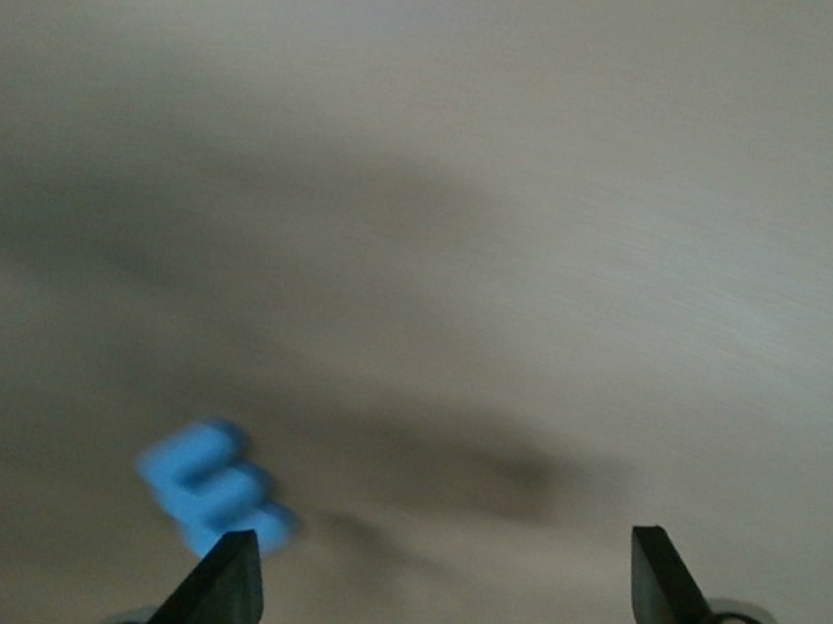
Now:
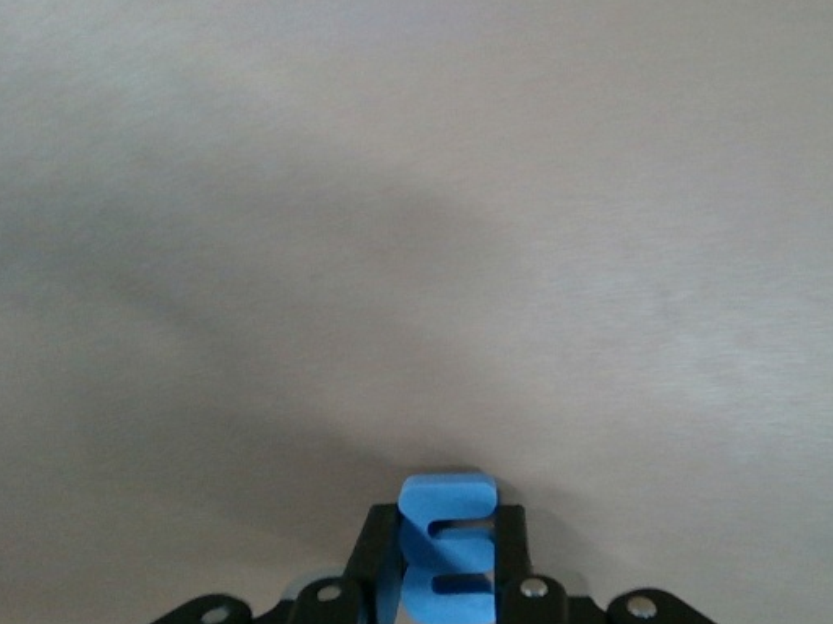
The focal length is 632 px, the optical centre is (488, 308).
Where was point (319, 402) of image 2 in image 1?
[197, 333]
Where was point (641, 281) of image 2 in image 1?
[497, 205]
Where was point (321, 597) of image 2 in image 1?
on the gripper
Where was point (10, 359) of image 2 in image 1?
out of view
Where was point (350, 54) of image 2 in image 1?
out of view
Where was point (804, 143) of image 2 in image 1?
[650, 62]
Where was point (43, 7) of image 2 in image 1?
out of view
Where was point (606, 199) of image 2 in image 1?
[458, 126]
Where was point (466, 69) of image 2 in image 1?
[314, 5]
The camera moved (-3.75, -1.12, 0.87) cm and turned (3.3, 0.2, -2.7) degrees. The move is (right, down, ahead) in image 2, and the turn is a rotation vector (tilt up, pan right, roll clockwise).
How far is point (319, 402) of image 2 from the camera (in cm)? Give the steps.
Same point in image 1: (197, 333)
Lens distortion: small
Without the rotation = (197, 333) rotated by (-3.3, -0.2, 2.7) degrees = (192, 356)
Parallax in x = 192 − 319 = -127 px
Pixels from centre = 192 − 488 = -296 px
Depth = (focal length × move right − pixels from centre × move ahead) ÷ parallax = (632 × (-3.75) − (-296) × 0.87) ÷ (-127) = (-2370 − (-257.52)) ÷ (-127) = -2112.48 ÷ (-127) = 16.6 cm
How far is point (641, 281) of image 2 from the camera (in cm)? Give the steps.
Same point in image 1: (497, 205)
Lens distortion: small
Without the rotation = (497, 205) rotated by (-3.3, -0.2, 2.7) degrees = (499, 243)
Parallax in x = 499 − 641 = -142 px
Pixels from centre = 499 − 488 = 11 px
Depth = (focal length × move right − pixels from centre × move ahead) ÷ parallax = (632 × (-3.75) − 11 × 0.87) ÷ (-142) = (-2370 − 9.57) ÷ (-142) = -2379.57 ÷ (-142) = 16.8 cm
